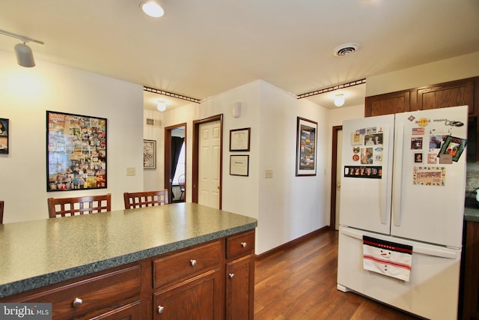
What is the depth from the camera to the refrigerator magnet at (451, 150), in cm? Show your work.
Opposite edges: (456, 136), (445, 163)
Actual size across the view ~ 22.8 cm
Size in pixels = sqrt((456 - 445)**2 + (163 - 136)**2) = 29 px
Focal length ~ 220 px
Distance from the camera = focal length * actual size / size in pixels = 220 * 22.8 / 29 = 173.0 cm
